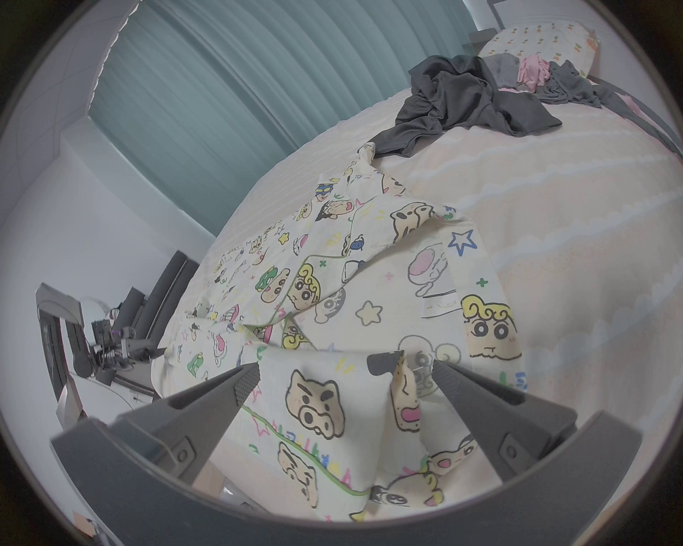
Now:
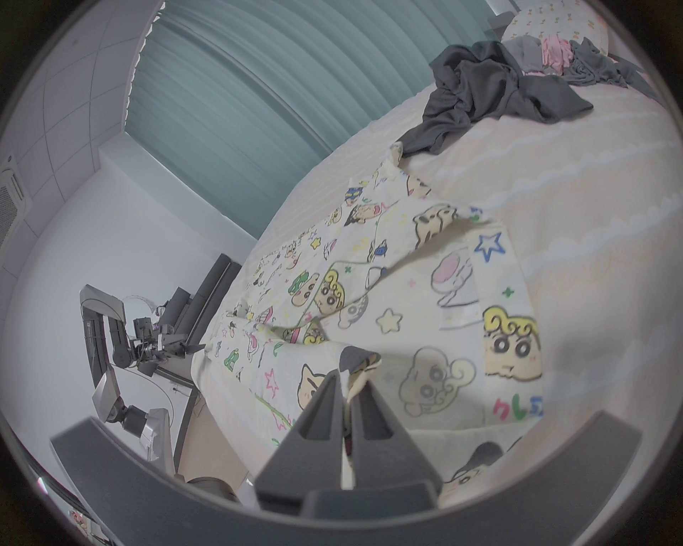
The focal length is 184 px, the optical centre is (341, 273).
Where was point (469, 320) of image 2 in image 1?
[448, 308]
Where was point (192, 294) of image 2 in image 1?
[147, 295]
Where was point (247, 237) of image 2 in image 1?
[205, 233]
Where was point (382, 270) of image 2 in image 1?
[360, 263]
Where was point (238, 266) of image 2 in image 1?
[195, 263]
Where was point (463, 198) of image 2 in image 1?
[435, 198]
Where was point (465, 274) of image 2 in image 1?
[441, 267]
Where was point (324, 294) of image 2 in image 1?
[299, 289]
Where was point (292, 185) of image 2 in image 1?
[254, 179]
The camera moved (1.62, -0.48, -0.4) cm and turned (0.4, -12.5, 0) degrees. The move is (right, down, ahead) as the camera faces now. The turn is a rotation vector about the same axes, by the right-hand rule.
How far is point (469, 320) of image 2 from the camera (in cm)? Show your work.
Match in image 1: (448, 308)
Lens distortion: too large to triangulate
Depth ≈ 10.0 cm
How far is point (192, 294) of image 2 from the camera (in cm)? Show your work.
Match in image 1: (147, 295)
Lens distortion: too large to triangulate
Depth ≈ 179.9 cm
